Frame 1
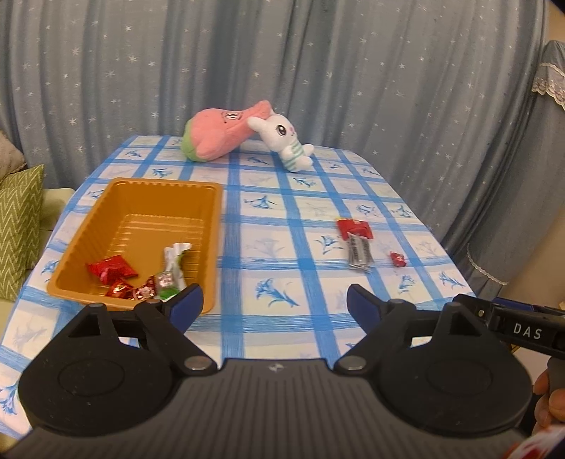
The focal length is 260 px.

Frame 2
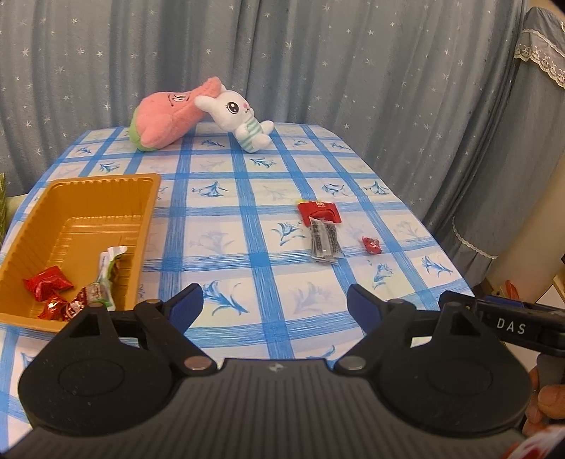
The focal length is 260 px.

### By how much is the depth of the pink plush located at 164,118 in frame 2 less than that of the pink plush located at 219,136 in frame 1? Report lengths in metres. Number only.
0.09

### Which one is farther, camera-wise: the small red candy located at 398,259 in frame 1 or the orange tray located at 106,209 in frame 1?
small red candy

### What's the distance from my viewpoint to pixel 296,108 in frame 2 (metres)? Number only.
0.84

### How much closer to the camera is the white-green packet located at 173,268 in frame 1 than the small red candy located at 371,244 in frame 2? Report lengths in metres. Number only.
0.06

